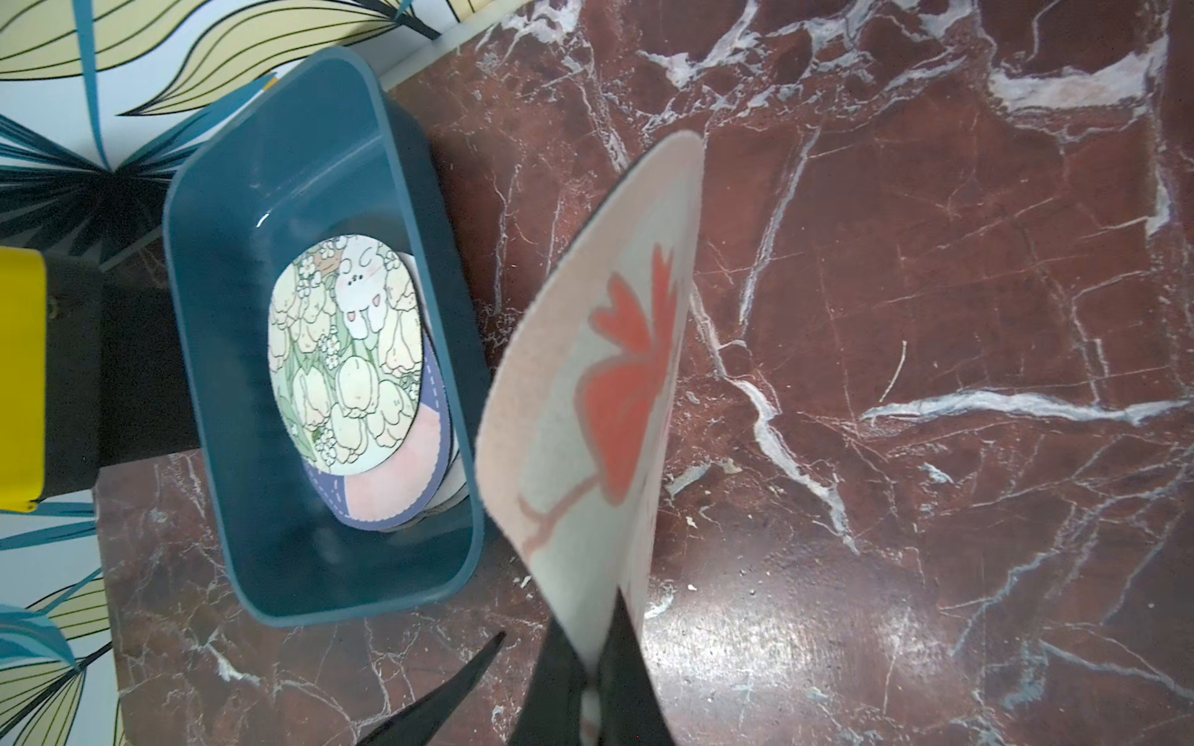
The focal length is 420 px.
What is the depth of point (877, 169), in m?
0.237
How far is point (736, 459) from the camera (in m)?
0.265
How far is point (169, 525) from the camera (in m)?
0.481
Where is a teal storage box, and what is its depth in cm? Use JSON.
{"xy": [313, 169], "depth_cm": 36.8}
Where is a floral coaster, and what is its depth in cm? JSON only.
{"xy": [346, 322], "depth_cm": 32.7}
